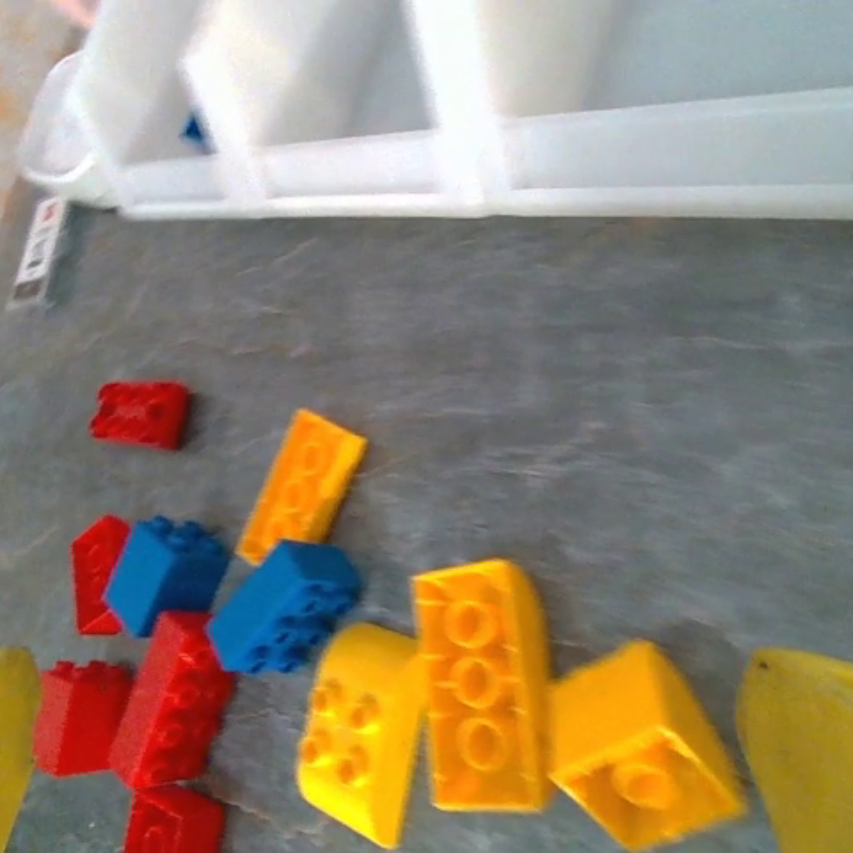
> Tell me the sideways distance I'd have to cover to line up with the blue lego at (283, 612).
left: 0.036 m
> Is the gripper lined up with the yellow lego at (484, 653) to within 0.05 m?
no
> distance camera the blue lego at (283, 612)
roughly 0.235 m
